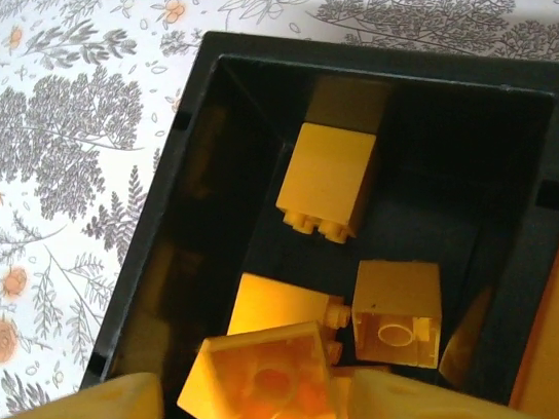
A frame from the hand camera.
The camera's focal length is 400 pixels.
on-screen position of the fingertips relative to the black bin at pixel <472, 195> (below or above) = below
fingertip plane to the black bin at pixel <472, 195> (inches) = 3.7
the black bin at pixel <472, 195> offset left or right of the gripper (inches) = 3.7 to the right
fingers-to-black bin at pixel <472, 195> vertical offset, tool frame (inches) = 0.6 up
